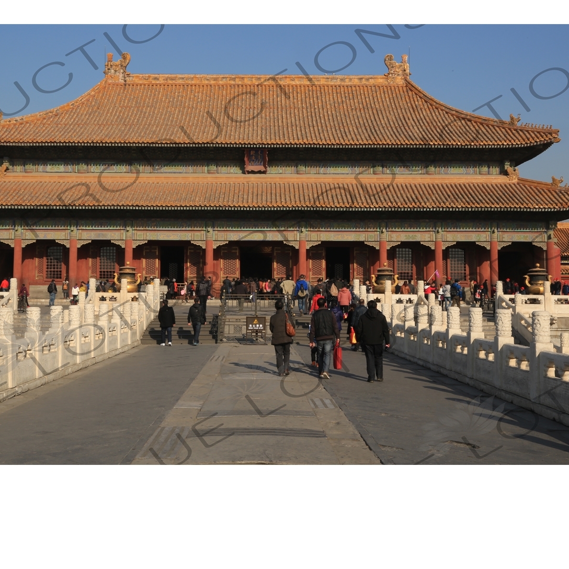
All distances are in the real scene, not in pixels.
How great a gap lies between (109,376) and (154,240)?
19.9m

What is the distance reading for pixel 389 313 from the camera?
21.5 metres

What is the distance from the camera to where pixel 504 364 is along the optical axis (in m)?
11.4

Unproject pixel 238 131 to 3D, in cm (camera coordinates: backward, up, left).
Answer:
(-3503, 743, 222)

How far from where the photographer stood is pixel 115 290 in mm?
26725

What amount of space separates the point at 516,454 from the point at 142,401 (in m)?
5.16

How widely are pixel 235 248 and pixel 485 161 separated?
12691 millimetres

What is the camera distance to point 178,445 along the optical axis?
24.5ft

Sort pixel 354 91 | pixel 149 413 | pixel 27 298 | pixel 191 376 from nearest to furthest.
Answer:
pixel 149 413 → pixel 191 376 → pixel 27 298 → pixel 354 91

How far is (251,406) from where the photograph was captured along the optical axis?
388 inches

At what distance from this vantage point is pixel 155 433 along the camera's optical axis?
26.4 feet

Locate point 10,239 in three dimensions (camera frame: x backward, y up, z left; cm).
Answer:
(-3234, 200, 1233)

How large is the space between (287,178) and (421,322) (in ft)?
60.0

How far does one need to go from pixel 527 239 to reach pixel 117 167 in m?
19.3

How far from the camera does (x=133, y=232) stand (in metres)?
32.6

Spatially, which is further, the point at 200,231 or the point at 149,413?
the point at 200,231

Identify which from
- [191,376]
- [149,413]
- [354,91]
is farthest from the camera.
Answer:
[354,91]

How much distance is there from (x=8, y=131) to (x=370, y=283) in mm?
18498

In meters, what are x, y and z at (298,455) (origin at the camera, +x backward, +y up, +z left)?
(-7.13, -1.64, -0.14)

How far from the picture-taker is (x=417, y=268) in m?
34.4

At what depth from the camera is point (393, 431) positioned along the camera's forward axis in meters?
8.53

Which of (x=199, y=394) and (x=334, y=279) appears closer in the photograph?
(x=199, y=394)
